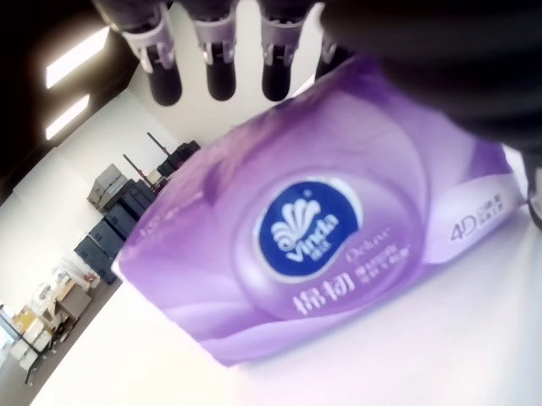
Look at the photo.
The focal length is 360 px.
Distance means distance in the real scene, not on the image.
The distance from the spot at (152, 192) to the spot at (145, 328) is 544.4 centimeters.
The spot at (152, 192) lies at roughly 539.0 centimeters from the camera.
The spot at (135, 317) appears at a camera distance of 28.0 centimeters.
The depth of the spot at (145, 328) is 24.4 centimeters.
